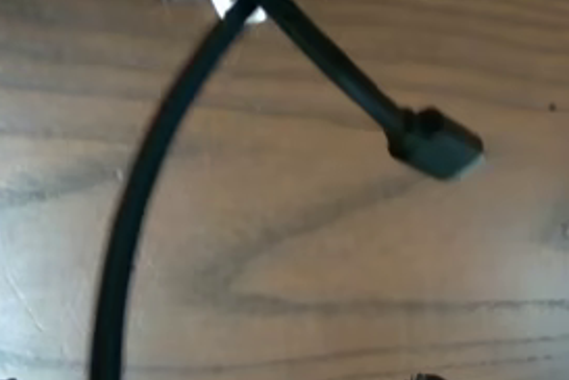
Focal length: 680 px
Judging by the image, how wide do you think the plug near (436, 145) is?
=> 19 millimeters
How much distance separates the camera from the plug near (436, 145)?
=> 219 millimeters
